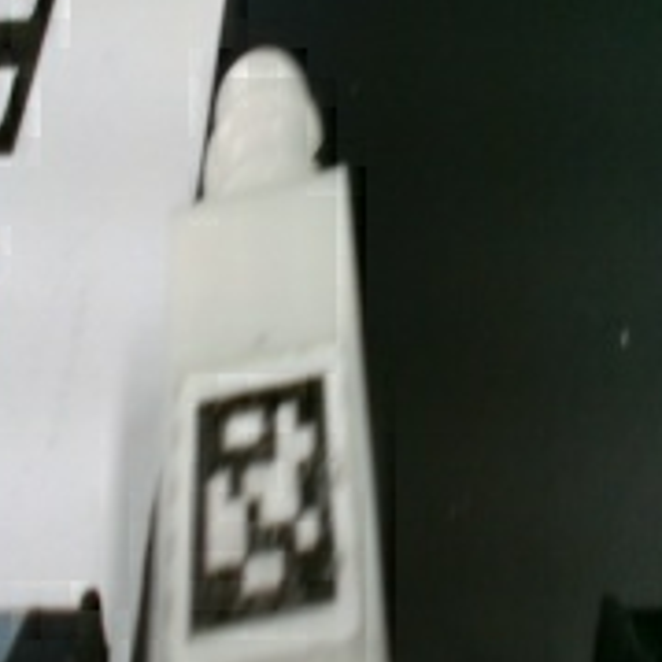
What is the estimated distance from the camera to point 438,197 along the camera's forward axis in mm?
136

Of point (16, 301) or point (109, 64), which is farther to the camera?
point (109, 64)

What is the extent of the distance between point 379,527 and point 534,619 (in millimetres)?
28

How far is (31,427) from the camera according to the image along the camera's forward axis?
12.0cm

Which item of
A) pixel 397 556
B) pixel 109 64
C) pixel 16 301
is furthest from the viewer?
pixel 109 64

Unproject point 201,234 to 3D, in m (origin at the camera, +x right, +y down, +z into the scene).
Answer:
(-0.022, -0.009, 0.098)

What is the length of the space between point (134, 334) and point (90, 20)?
0.214 feet

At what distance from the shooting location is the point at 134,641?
10.4 cm

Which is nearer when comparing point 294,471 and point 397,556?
point 294,471

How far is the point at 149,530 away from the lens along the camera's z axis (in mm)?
112

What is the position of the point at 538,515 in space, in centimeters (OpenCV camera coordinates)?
(3.8, 1.9, 11.0)

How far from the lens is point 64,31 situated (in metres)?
0.161

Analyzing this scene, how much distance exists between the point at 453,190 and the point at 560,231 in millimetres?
24

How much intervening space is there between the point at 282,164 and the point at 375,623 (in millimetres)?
54

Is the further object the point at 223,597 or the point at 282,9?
the point at 282,9

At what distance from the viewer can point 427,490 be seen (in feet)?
0.369

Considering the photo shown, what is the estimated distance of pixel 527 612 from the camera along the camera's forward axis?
0.104 m

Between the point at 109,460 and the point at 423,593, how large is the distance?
0.209 ft

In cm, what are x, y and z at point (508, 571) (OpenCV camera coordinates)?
(3.2, 2.4, 10.7)

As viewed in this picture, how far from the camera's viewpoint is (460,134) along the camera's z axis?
0.142 metres

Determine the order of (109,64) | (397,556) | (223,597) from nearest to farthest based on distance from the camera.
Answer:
(223,597) < (397,556) < (109,64)

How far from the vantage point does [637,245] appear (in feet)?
0.423

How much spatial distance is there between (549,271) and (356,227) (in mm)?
42
